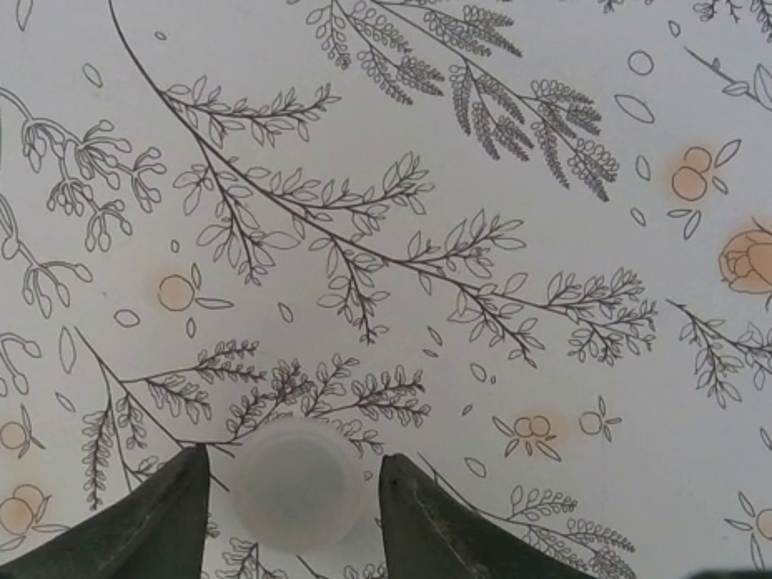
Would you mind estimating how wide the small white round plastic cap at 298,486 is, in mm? I'd estimate 34mm.
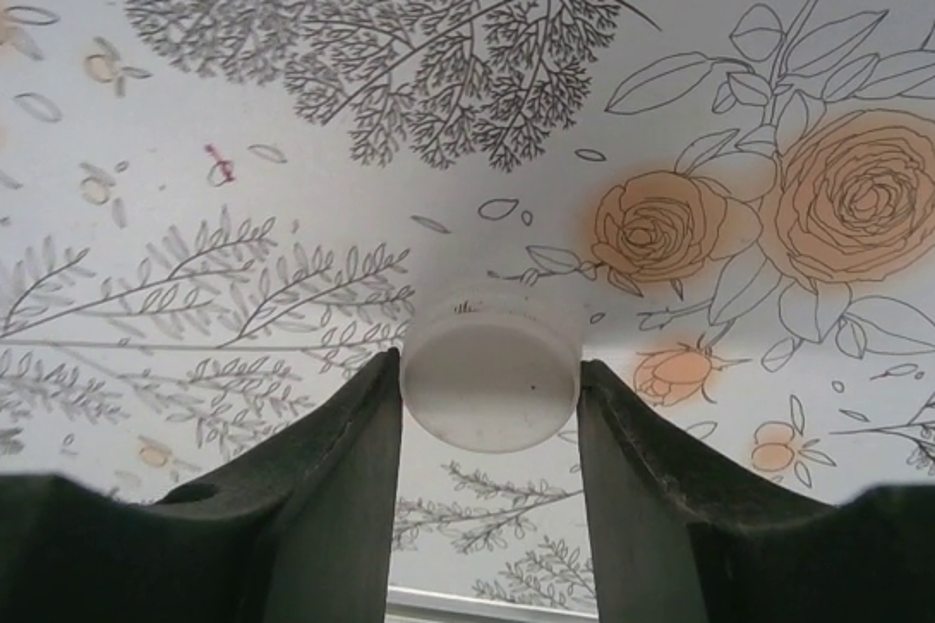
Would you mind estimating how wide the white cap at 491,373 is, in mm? I'd estimate 37mm.
